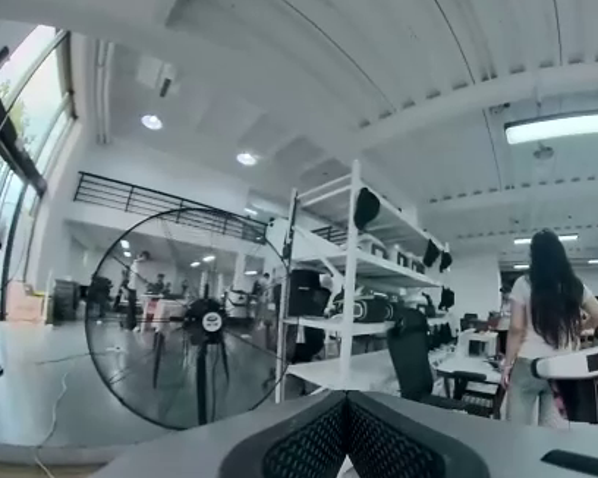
I need to know if the surface at (406, 343) is closer than 2 feet to the camera. True or false?
False.
I need to know if the surface at (331, 208) is closer than 2.4 feet to the camera. True or false?
False.
I need to know if the surface at (312, 349) is closer than 16 feet to the camera. True or false?
True.
I need to know if the surface at (213, 178) is closer than 20 feet to the camera. True or false?
False.
I need to know if the surface at (314, 206) is closer than 10 feet to the camera. True or false?
True.
I need to know if the surface at (408, 178) is closer than 20 feet to the camera. True or false?
True.
